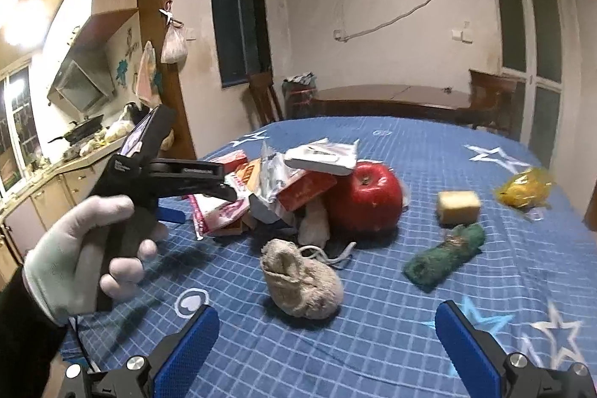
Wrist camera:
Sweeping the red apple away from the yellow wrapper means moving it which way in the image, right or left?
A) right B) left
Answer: B) left
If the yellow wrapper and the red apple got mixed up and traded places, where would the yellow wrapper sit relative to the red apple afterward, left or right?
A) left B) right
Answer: A) left
